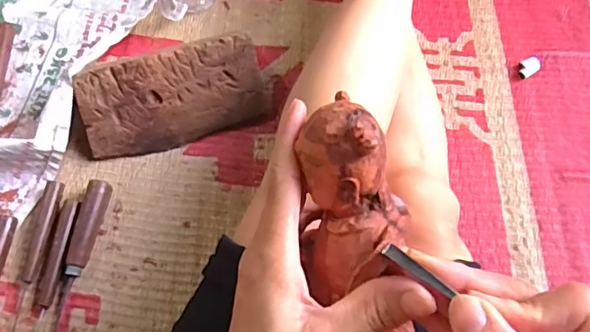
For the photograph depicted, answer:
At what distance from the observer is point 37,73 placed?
2.075ft

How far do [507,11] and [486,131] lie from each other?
0.18 metres

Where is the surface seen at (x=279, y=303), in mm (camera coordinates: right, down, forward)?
(-7, 61, 241)

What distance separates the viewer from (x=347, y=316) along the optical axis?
24.1 centimetres

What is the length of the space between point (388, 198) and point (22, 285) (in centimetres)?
42.8

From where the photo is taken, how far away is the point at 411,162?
48.8cm

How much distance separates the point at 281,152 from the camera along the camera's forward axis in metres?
0.26

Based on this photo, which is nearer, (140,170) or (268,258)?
(268,258)

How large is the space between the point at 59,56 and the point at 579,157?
623 mm

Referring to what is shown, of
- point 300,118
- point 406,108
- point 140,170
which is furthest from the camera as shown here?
point 140,170

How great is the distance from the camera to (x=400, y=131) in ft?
1.65

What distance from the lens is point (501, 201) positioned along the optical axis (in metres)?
0.58

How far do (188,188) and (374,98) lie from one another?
0.751 ft

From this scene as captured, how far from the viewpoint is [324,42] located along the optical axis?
0.50 metres

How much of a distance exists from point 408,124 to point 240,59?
201 mm

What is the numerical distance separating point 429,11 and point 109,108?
41.9 cm

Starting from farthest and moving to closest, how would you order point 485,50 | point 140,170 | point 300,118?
point 485,50 → point 140,170 → point 300,118

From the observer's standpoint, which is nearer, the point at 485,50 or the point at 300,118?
the point at 300,118

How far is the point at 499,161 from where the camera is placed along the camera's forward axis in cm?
59.5

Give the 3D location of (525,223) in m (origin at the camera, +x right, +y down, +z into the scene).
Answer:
(0.237, 0.058, 0.565)

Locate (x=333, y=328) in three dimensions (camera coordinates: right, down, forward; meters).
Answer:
(0.017, 0.071, 0.239)

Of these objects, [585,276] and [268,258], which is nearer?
[268,258]

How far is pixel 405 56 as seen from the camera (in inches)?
20.84
